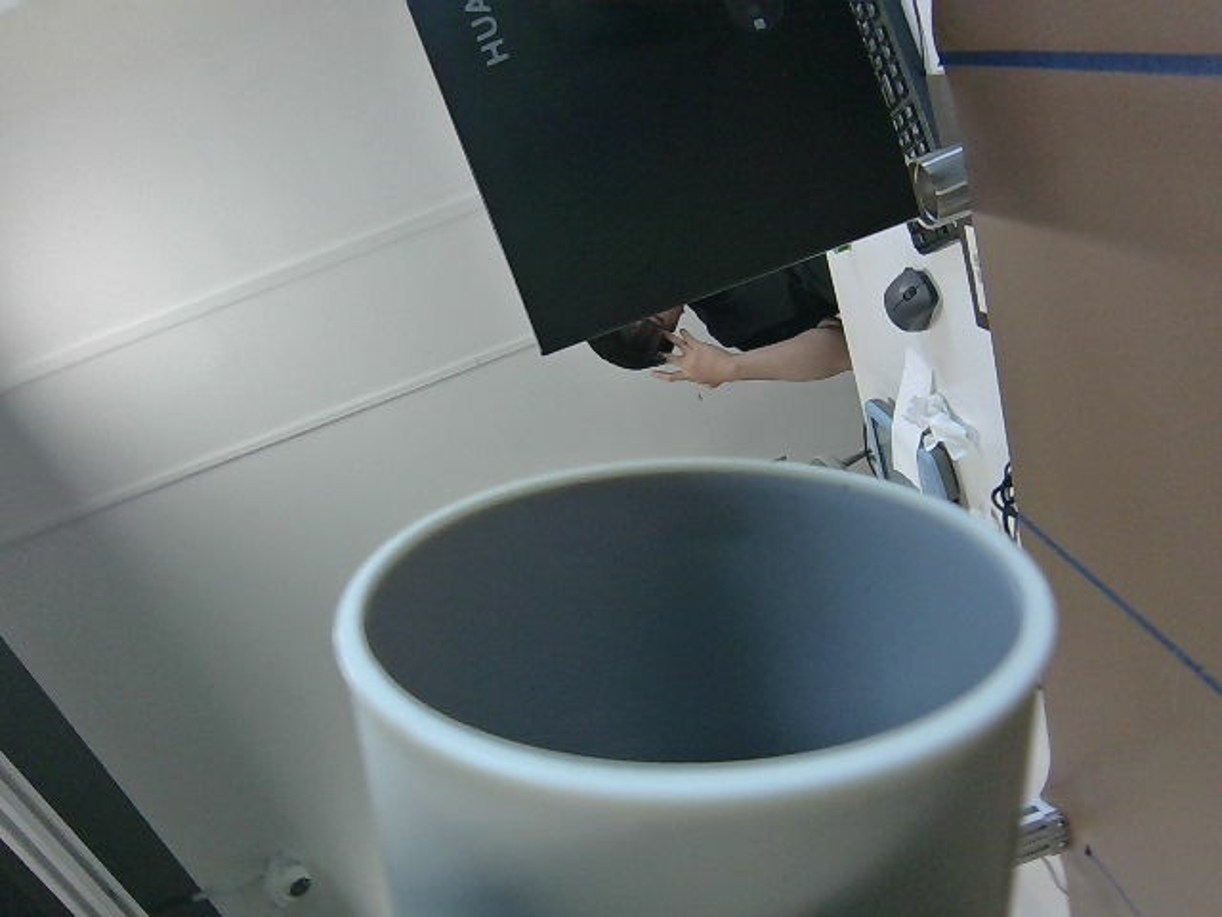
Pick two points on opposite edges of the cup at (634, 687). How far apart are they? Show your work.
Real span ≈ 7.7 cm
Opposite edges: (350, 687), (1033, 687)
Apparent span = 1033 − 350 = 683 px
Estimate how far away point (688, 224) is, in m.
0.683
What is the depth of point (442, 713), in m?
0.113
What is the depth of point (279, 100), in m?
2.468
